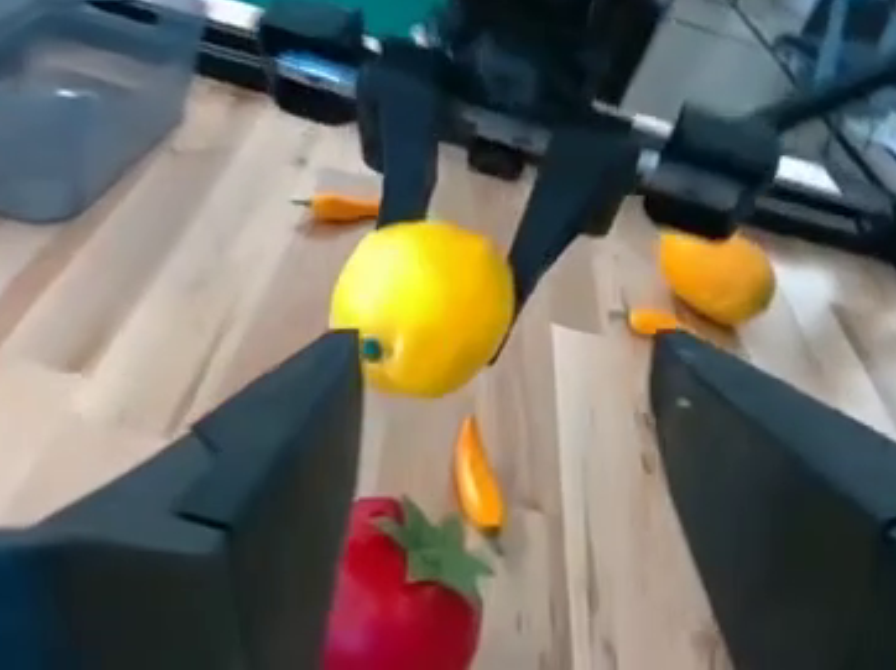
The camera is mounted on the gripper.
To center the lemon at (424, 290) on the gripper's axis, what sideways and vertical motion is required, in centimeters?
Left 1.5 cm, down 3.0 cm.

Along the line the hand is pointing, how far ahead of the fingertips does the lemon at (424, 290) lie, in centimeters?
Approximately 9.5 cm.

